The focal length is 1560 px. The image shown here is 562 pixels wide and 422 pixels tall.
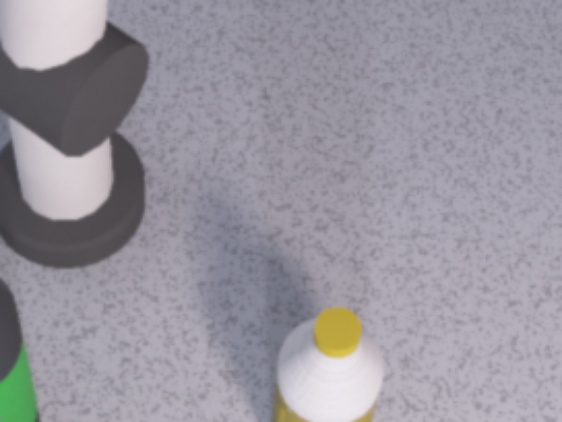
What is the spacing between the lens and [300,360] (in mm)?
1010

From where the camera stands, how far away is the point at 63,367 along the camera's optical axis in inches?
45.59

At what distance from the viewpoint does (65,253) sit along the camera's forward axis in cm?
117.2

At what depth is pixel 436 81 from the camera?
1300mm

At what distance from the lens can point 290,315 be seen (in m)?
1.187

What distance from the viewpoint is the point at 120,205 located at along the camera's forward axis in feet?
3.894

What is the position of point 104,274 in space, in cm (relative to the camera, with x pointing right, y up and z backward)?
(-13.4, -4.8, -119.7)

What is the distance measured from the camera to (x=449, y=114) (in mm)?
1284

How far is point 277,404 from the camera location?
1.062m

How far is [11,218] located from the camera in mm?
1177
